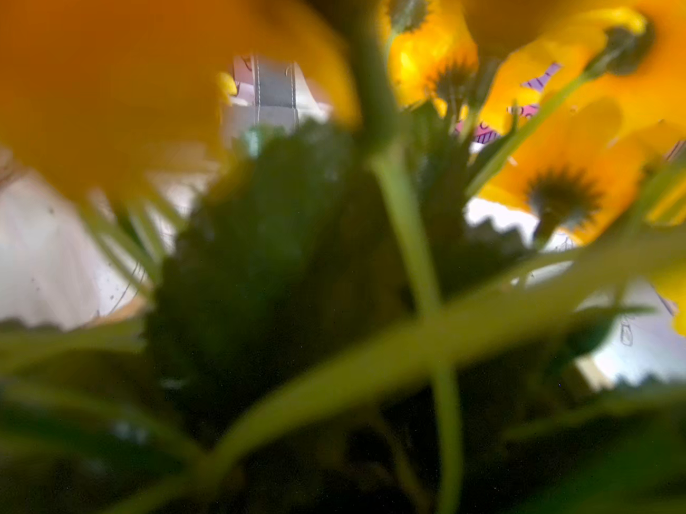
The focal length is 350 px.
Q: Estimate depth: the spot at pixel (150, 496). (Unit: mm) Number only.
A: 53
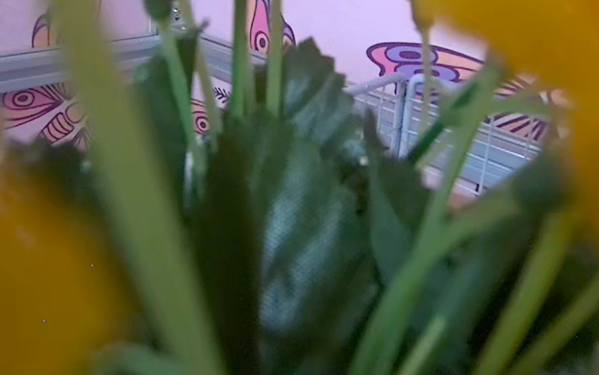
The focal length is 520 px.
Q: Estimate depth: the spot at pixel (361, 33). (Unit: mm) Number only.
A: 464
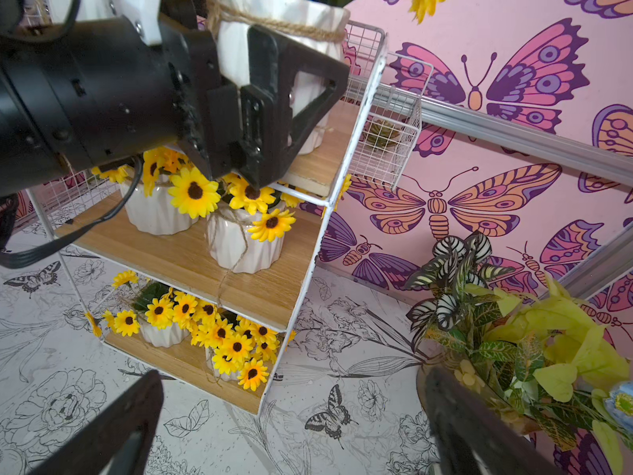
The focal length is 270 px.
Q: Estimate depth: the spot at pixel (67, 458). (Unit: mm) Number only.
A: 56
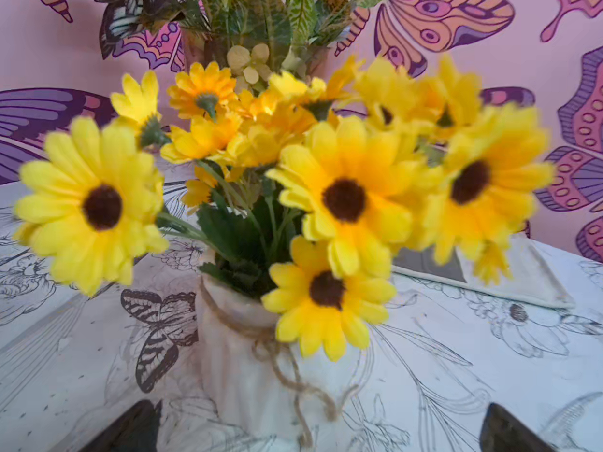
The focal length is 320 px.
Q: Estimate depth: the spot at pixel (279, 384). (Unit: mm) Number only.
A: 140
